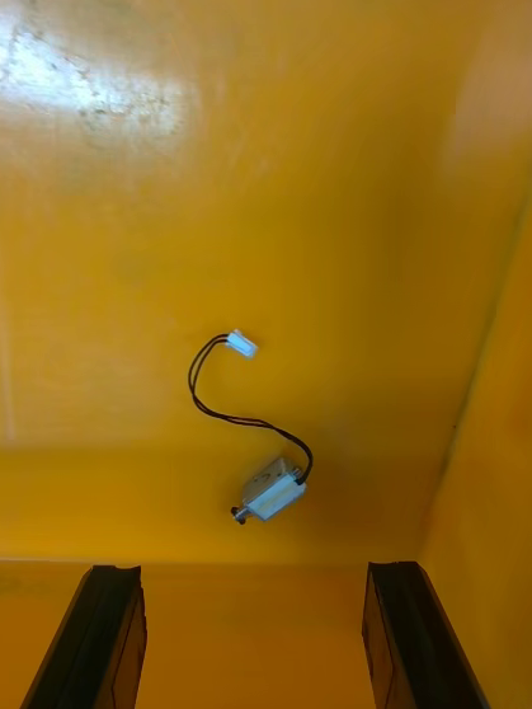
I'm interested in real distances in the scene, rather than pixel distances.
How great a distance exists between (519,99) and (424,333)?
70 millimetres

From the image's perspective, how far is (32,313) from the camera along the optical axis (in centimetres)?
14.7

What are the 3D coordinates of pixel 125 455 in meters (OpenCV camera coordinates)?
(-0.048, 0.035, 0.171)

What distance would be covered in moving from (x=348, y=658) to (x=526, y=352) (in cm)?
11.7

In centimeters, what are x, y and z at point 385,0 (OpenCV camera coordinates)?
(3.0, -8.8, 12.1)

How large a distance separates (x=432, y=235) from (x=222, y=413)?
86mm

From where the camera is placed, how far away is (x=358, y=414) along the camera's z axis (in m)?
0.172

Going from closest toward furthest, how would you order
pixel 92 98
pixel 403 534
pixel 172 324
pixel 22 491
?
pixel 92 98 → pixel 172 324 → pixel 22 491 → pixel 403 534

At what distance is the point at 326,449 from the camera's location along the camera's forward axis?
17.6cm

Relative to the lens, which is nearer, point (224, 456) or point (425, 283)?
point (425, 283)

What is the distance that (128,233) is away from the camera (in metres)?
0.140

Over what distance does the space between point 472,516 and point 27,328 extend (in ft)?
0.514

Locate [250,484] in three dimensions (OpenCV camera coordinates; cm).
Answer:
(-0.5, 4.6, 17.8)

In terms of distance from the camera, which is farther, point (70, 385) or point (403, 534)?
point (403, 534)

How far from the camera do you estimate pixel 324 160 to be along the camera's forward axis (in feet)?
0.446

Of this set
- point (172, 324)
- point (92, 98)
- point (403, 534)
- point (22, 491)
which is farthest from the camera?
point (403, 534)

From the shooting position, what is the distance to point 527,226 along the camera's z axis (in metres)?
0.148

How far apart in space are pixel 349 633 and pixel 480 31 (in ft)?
0.628

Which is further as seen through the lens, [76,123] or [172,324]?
[172,324]

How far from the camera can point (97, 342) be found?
0.152m

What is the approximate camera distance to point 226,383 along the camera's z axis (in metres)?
0.162

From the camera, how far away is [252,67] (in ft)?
0.410

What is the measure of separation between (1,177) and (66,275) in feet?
0.099
